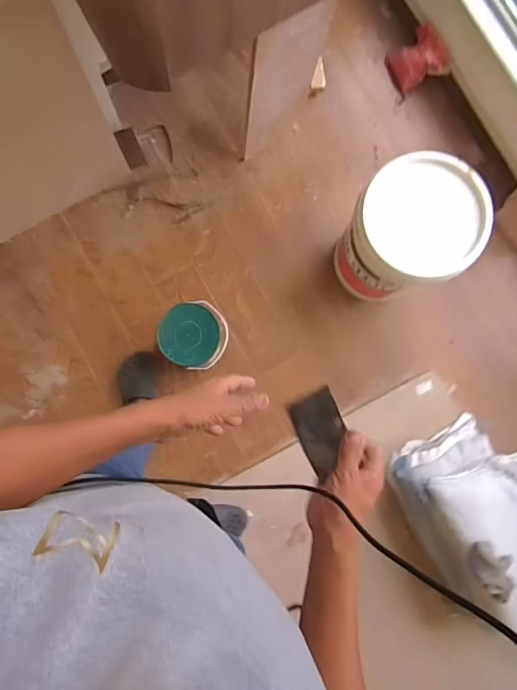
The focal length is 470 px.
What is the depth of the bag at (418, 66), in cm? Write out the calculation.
Endpoints: (389, 76), (446, 44)
Physical span ≈ 20.2 cm
Apparent span = √((446 − 389)² + (76 − 44)²) = 65 px
Depth = focal length × physical span ÷ apparent span = 470 × 20.2 ÷ 65 = 146.1 cm
